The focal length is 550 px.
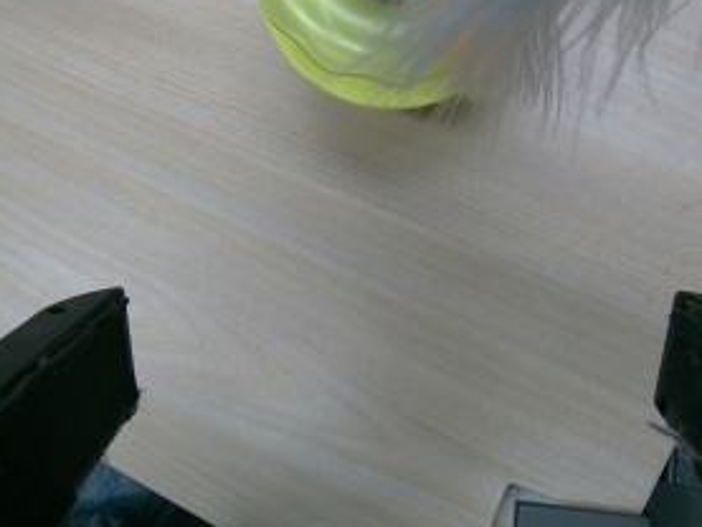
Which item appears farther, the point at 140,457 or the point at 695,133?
the point at 140,457

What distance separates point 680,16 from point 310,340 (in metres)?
0.172

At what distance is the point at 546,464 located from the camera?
0.626ft

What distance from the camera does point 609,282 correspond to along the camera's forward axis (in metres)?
0.190

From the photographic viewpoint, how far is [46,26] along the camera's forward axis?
22.7 cm

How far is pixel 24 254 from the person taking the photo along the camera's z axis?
0.225m

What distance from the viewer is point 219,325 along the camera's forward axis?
8.30 inches

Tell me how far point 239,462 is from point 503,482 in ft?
0.319

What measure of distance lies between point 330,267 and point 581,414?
10.2 cm

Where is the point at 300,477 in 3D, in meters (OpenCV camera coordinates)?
(-0.019, 0.080, 0.204)

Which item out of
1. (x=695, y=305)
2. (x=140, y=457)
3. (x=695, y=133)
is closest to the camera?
(x=695, y=305)

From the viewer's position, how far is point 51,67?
0.741 ft

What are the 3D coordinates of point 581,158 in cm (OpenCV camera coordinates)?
(8.0, -3.7, 19.2)

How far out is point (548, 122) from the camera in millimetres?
195

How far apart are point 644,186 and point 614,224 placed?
0.016m

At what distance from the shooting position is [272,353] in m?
0.207

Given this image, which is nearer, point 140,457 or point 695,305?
point 695,305

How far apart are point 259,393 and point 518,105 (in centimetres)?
14.2

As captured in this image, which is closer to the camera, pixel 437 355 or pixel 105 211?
pixel 437 355

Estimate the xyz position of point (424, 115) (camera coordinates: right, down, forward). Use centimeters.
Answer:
(2.7, -5.4, 20.1)

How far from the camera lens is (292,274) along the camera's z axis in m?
0.207

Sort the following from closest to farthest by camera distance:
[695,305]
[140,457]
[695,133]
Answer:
[695,305] → [695,133] → [140,457]

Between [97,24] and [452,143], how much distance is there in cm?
15.1
